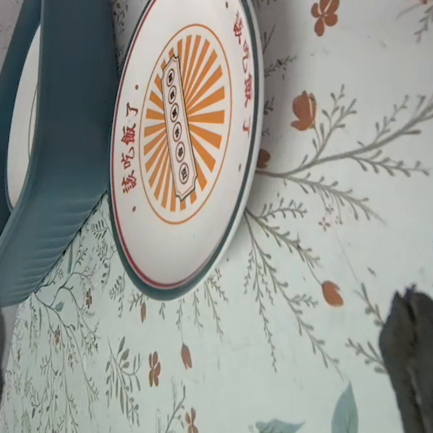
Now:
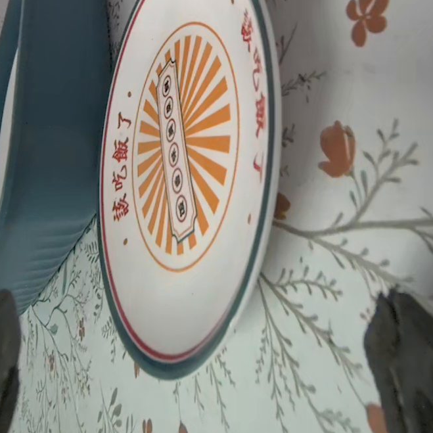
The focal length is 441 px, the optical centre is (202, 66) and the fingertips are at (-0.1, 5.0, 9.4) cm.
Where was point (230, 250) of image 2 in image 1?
[223, 195]
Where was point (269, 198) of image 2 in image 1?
[254, 150]
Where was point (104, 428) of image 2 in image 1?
[112, 374]
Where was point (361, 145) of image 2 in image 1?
[320, 105]
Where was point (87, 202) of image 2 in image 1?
[98, 181]
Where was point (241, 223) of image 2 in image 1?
[232, 172]
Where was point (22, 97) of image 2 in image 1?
[42, 90]
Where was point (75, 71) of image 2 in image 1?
[86, 70]
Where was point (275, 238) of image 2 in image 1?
[259, 182]
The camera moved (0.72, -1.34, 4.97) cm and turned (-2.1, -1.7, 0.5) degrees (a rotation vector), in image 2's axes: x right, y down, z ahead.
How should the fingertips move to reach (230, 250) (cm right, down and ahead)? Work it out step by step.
Same point in image 1: (223, 195)
Lens distortion: small
Corrected for the turn = (223, 195) rotated by (2.1, 1.7, -0.5) degrees = (237, 178)
Shift in y = 178 − 250 = -72 px
Pixels from centre = 178 − 66 = 112 px
Depth = (focal length × move down − pixels from centre × move ahead) ÷ shift = (441 × (-1.34) − 112 × 4.97) ÷ (-72) = (-590.94 − 556.64) ÷ (-72) = -1147.58 ÷ (-72) = 15.9 cm
Right of the camera ≈ 1.0 cm
Down from the camera ≈ 6.2 cm
Offset = (right, down, depth) − fingertips = (1.0, 6.2, 15.9) − (-0.1, 5.0, 9.4) = (1.1, 1.2, 6.5) cm
Would closing now pinch that exact spot? no
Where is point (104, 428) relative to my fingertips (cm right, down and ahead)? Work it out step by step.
Same point in image 1: (112, 374)
Lens distortion: small
Corrected for the turn = (112, 374) rotated by (2.1, 1.7, -0.5) degrees = (130, 350)
Shift in y = 350 − 428 = -78 px
Pixels from centre = 350 − 66 = 284 px
Depth = (focal length × move down − pixels from centre × move ahead) ÷ shift = (441 × (-1.34) − 284 × 4.97) ÷ (-78) = (-590.94 − 1411.48) ÷ (-78) = -2002.42 ÷ (-78) = 25.7 cm
Right of the camera ≈ -5.7 cm
Down from the camera ≈ 19.8 cm
Offset = (right, down, depth) − fingertips = (-5.7, 19.8, 25.7) − (-0.1, 5.0, 9.4) = (-5.6, 14.8, 16.3) cm
Would closing now pinch that exact spot? no
